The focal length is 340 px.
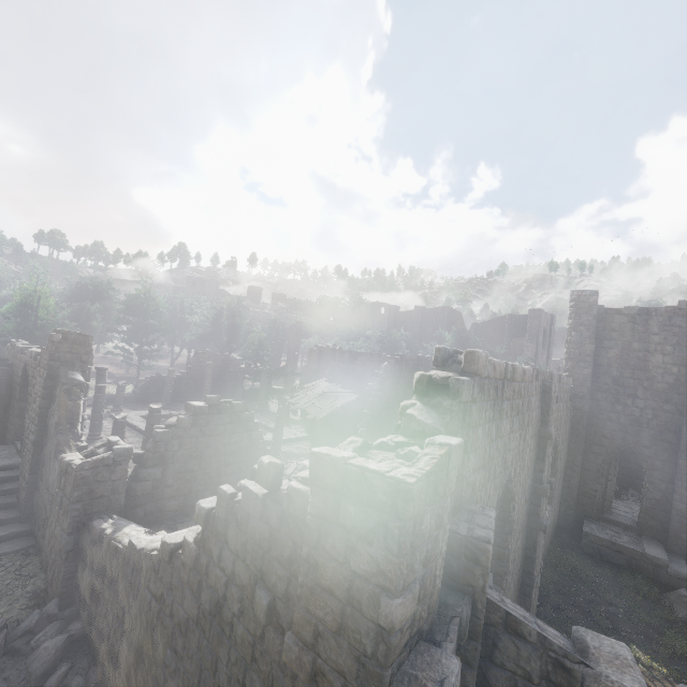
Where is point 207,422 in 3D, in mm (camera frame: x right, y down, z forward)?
(-5012, 2912, 12680)

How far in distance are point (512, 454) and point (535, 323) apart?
40203 mm

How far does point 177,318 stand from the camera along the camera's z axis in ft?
196

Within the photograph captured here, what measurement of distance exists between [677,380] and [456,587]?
19.1 meters

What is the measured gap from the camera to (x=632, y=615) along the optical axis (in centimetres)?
1255

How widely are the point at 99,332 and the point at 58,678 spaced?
53305 millimetres

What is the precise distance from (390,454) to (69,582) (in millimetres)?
10975

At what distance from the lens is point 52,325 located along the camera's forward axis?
27406 millimetres

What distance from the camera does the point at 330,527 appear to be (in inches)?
152

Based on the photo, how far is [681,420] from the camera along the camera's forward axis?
16594mm

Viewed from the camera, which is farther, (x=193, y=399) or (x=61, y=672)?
(x=193, y=399)

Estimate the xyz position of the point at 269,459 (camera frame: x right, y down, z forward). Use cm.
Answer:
(-109, 173, 511)

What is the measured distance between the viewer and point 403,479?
11.1 ft

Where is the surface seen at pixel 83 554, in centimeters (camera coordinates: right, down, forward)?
(-710, 575, 937)

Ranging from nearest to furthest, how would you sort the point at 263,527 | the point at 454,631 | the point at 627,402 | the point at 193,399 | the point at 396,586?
the point at 396,586 → the point at 454,631 → the point at 263,527 → the point at 627,402 → the point at 193,399

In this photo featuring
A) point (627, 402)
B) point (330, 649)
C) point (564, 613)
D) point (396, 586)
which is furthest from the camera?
point (627, 402)

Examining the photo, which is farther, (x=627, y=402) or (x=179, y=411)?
(x=179, y=411)

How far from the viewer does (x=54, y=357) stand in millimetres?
13094

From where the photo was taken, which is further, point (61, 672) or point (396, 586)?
point (61, 672)

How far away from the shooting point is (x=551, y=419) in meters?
11.2

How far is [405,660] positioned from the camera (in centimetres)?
361

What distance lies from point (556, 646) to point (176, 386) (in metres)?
32.4

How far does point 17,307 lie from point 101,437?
53.9 ft
